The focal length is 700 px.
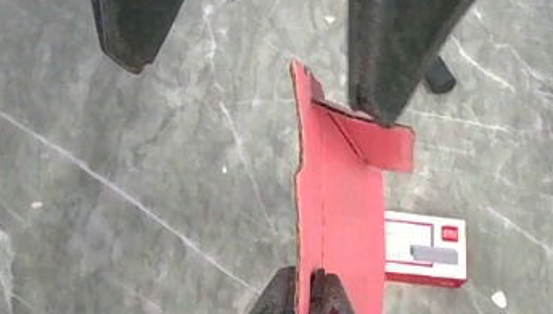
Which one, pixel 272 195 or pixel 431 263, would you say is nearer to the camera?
pixel 431 263

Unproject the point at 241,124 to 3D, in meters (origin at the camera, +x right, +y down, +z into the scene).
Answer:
(-0.020, -0.020, 0.442)

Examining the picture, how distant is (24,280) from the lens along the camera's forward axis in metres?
0.388

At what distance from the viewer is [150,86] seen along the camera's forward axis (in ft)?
1.474

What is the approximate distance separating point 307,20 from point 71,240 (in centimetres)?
21.2

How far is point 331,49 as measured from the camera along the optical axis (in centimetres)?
47.2

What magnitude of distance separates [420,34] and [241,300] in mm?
286

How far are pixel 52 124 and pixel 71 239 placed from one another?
0.245ft

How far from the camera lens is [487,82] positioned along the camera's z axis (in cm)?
47.0

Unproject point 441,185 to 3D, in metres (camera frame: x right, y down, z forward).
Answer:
(0.105, 0.018, 0.432)

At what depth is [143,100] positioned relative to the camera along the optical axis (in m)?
0.444

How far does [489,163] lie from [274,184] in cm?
14.1

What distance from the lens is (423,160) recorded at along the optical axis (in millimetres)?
440

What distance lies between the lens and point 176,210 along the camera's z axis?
1.353ft

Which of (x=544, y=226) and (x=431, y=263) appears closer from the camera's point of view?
(x=431, y=263)

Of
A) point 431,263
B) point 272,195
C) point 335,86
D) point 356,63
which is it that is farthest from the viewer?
point 335,86

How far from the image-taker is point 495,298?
0.401 m

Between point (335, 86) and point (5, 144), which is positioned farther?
point (335, 86)

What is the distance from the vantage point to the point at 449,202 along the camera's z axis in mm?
427

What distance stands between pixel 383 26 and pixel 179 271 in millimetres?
295

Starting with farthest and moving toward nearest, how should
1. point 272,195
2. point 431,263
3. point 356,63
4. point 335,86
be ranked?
1. point 335,86
2. point 272,195
3. point 431,263
4. point 356,63

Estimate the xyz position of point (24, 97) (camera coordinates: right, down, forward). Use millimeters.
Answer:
(-151, -35, 439)

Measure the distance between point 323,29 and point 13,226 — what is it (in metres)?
0.232
